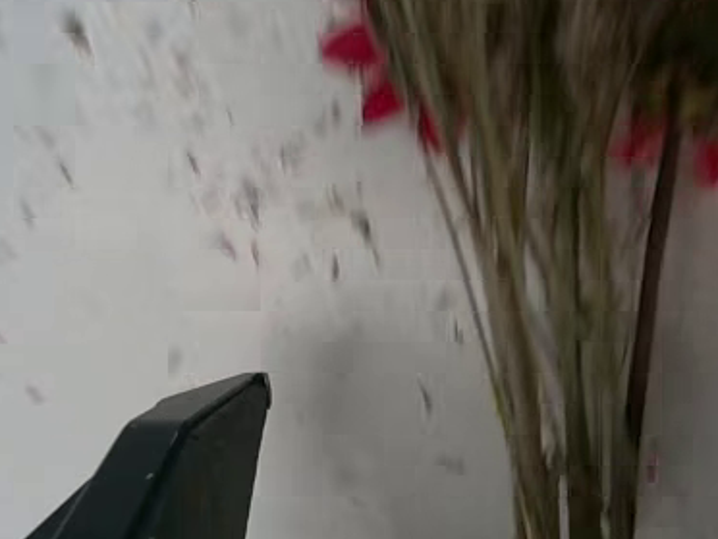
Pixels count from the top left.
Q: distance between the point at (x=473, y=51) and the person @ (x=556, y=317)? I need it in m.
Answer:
I'd need a view that shows the person, and this one doesn't.
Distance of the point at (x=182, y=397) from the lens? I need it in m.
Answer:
0.095 m
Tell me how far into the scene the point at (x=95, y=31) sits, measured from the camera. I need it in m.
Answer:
0.146 m
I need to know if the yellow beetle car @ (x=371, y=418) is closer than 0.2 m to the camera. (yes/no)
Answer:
I don't see the yellow beetle car anywhere in the frame.
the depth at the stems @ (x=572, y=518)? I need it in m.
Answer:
0.102 m
